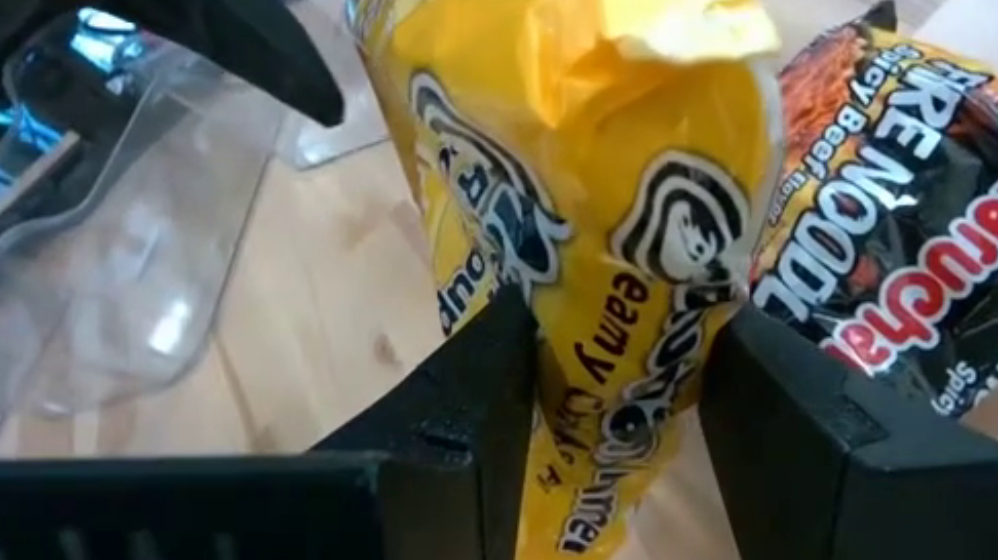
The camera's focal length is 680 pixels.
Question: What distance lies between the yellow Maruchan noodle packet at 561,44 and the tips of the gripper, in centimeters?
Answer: That's about 5.3 centimeters.

